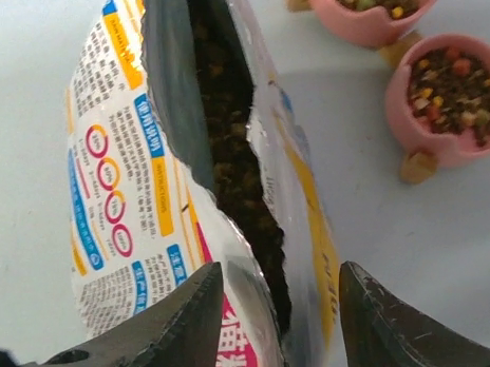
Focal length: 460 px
measured fingertip distance to the pink bowl near x=457, y=151 = 315 millimeters
L/R offset from the gripper to the small brown block near x=419, y=163 = 127 millimeters to the right
measured depth of the thin cat-food bag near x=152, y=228 = 225 millimeters
sideways alignment to the thin cat-food bag = 64 millimeters to the left
the small brown block near x=419, y=163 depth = 419 millimeters
